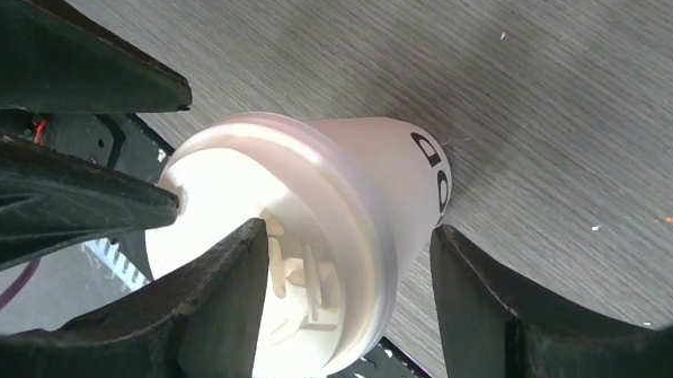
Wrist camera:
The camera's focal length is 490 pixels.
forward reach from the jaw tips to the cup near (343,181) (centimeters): 0.5
